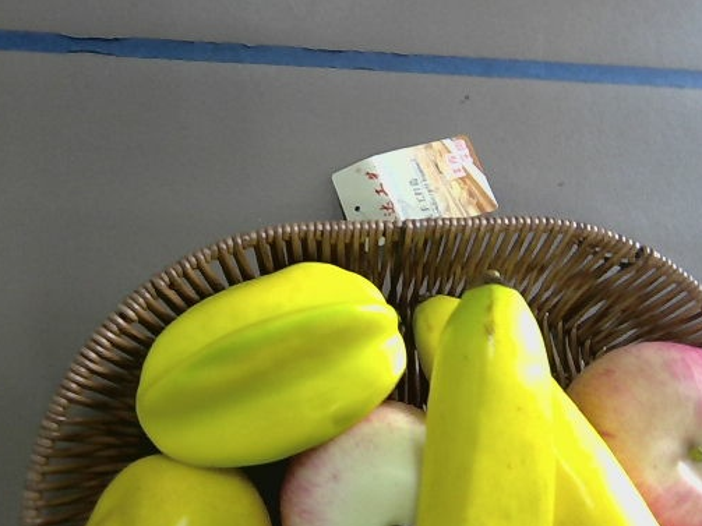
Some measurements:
(1) Compute the depth of the surface at (x=542, y=445) in camera coordinates. I need it in inches.
Solution: 7.7 inches.
(2) I need to know: is the surface at (x=667, y=70) nearer the camera than the surface at (x=595, y=521) is? (yes/no)
Solution: No
(3) So how far away from us is the surface at (x=180, y=325) in this picture in inches?
Solution: Somewhere near 9.4 inches.
(4) Find the distance between the surface at (x=482, y=0) and the surface at (x=531, y=29). I need it in inches.
Solution: Somewhere around 1.2 inches.
(5) Checking: how far is the surface at (x=531, y=29) from my camera right now in inches?
Solution: It's about 13.3 inches away.
(6) I'd like the distance from the camera to the surface at (x=339, y=314). I need it in inches.
Solution: Roughly 9.1 inches from the viewpoint.
